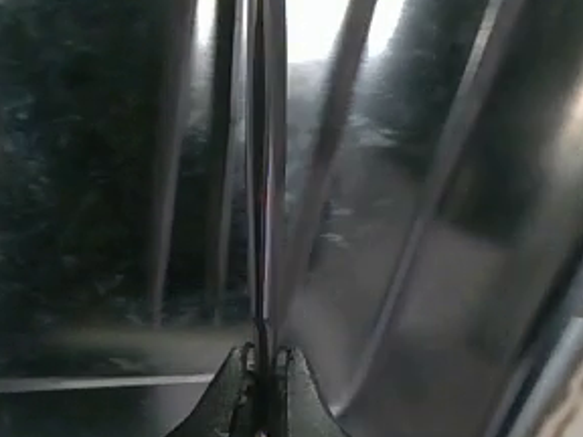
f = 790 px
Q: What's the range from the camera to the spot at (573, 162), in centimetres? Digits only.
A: 12.9
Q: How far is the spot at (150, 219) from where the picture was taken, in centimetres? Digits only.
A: 15.1
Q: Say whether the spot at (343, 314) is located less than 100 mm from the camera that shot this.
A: no
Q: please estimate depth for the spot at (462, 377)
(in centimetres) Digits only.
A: 15.8
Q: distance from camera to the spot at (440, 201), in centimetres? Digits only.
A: 16.7
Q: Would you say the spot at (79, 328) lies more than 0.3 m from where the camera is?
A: no
